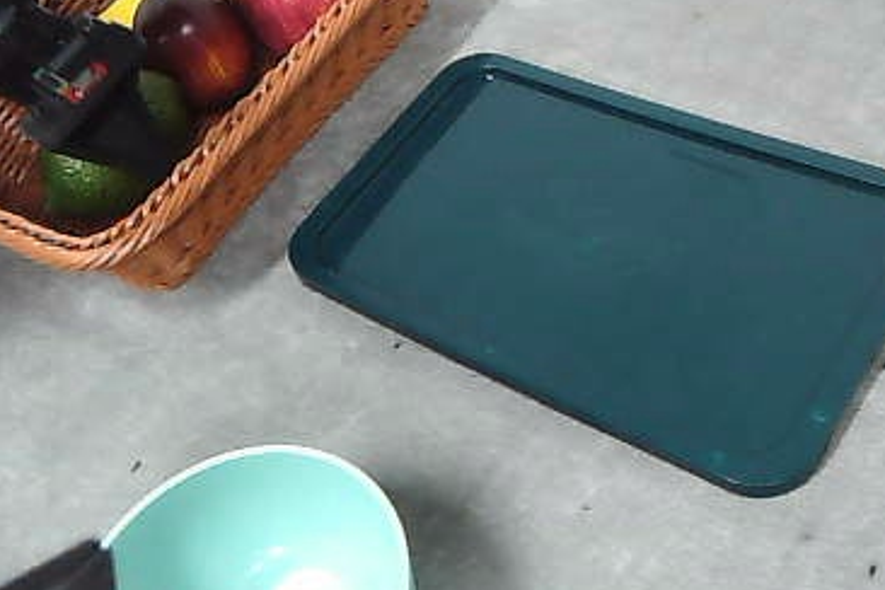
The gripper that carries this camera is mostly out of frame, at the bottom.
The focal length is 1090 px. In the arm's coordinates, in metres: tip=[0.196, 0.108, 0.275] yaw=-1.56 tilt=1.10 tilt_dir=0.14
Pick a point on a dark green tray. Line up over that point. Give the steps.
Dark green tray: at (629, 255)
Spot straight below the gripper: below the picture
Gap right in the picture ~ -0.008 m
Gap up in the picture ~ 0.272 m
Picture right, in the arm's axes = (cos(yaw), sin(yaw)) = (cos(-1.56), sin(-1.56)) = (0.011, -1.000)
Picture up, in the arm's axes = (-sin(yaw), cos(yaw)) = (1.000, 0.011)
Move = gap right * picture right + gap up * picture up = -0.008 * (0.011, -1.000) + 0.272 * (1.000, 0.011) = (0.272, 0.011) m
New position = tip + move = (0.196, 0.108) + (0.272, 0.011) = (0.468, 0.119) m
Length of the move = sqrt(0.272**2 + 0.011**2) = 0.272 m
Lined up before moving (within 0.02 m)? 0.272 >= 0.02, so no
